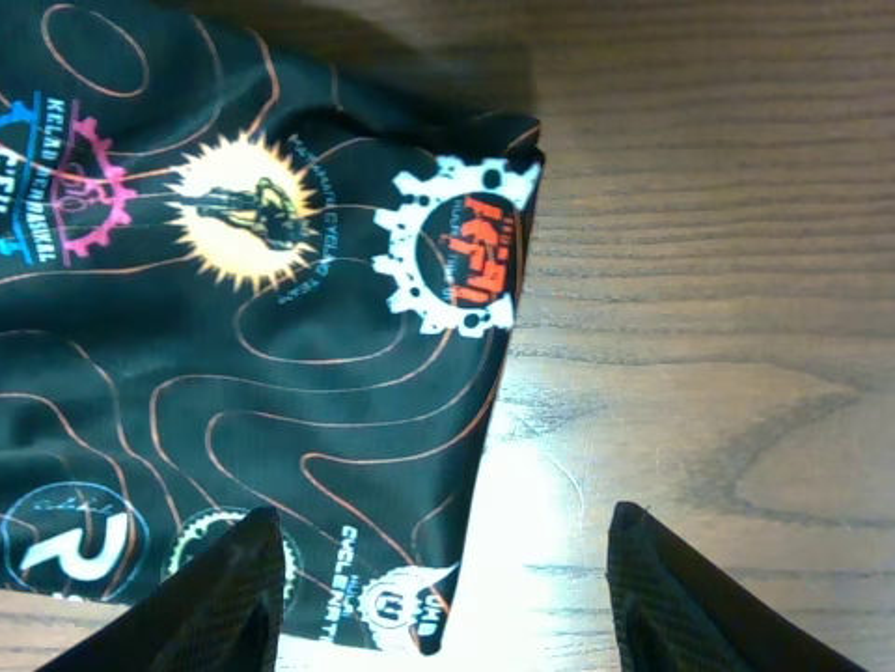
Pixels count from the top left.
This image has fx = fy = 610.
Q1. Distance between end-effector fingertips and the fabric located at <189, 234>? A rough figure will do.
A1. 0.12 meters.

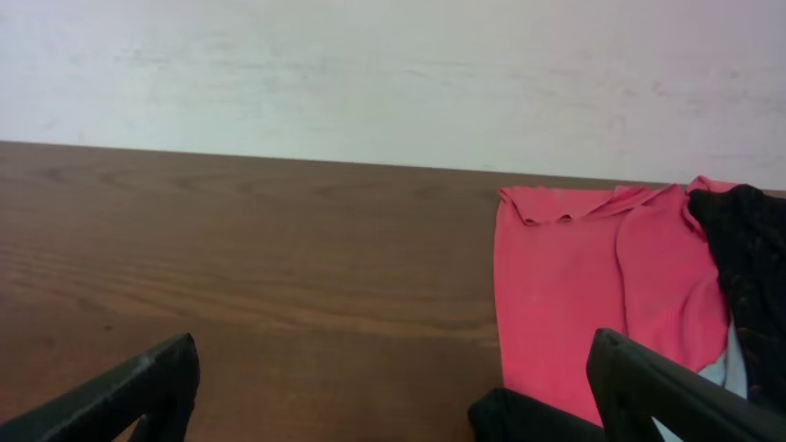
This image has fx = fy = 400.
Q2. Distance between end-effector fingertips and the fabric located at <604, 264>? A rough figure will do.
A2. 0.37 meters.

